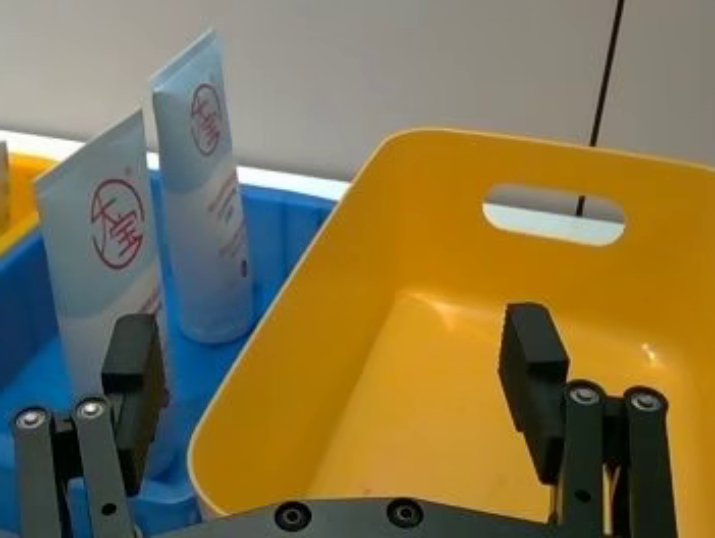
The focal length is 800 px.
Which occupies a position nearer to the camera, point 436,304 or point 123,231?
point 123,231

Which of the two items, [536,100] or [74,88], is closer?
[536,100]

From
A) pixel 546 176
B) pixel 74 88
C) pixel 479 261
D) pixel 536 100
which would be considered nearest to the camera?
pixel 546 176

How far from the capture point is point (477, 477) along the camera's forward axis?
39.9 centimetres

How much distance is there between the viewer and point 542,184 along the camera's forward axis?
17.28 inches

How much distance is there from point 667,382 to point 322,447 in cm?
18.9

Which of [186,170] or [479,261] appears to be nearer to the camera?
[186,170]

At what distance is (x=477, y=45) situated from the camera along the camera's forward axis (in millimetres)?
575

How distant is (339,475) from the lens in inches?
15.53

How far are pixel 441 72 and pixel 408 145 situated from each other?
0.156 m

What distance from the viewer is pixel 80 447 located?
0.483ft

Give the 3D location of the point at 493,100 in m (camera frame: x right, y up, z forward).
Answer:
(0.100, 0.124, 0.594)

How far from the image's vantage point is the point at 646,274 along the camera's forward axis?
448 mm

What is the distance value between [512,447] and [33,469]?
1.021ft

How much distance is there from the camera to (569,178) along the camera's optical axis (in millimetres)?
431

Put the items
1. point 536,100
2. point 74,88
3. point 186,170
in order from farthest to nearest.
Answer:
point 74,88
point 536,100
point 186,170

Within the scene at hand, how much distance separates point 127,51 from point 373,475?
0.424 m

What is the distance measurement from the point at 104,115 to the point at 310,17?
0.706 feet

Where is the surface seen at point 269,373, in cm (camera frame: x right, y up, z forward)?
(-3.6, -4.2, 32.5)

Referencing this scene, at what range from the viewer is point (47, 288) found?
45.7 centimetres

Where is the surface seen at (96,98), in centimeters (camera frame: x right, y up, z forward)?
(-22.7, 14.8, 67.7)

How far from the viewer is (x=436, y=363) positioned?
0.466 meters

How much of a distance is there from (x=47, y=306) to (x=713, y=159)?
460mm
